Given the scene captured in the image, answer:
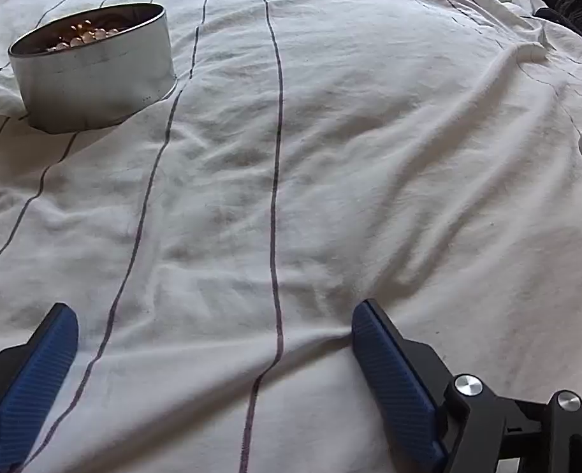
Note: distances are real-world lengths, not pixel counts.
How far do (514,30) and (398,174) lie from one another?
42.5 centimetres

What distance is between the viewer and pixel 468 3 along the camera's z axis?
45.5 centimetres

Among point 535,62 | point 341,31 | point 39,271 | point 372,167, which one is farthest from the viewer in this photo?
point 535,62

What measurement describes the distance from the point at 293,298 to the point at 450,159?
4.12 inches

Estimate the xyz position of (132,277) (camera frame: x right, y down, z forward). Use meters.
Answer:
(-0.053, 0.015, 0.126)

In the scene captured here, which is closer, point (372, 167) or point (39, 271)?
point (39, 271)

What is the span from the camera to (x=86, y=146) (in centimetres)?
16.6

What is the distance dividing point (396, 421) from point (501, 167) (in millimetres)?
135

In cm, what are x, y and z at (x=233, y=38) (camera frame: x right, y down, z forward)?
(-3.6, -13.6, 24.4)

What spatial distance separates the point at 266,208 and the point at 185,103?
0.078 m

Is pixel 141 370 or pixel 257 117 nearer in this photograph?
pixel 141 370

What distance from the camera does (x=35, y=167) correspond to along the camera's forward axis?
154 millimetres

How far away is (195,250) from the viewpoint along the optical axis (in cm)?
13.8

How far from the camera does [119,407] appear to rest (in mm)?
88

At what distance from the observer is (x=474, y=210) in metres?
0.150

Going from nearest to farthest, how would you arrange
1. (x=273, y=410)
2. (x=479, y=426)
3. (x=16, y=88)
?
(x=479, y=426)
(x=273, y=410)
(x=16, y=88)

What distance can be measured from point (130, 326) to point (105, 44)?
5.37 inches

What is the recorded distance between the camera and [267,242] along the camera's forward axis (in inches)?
5.61

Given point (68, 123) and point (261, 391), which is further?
point (68, 123)

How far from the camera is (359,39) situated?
0.815 feet

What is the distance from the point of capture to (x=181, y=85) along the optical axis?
0.662 ft

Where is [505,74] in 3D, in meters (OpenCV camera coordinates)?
(0.171, -0.117, 0.251)

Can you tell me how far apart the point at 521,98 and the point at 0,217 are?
12.38 inches
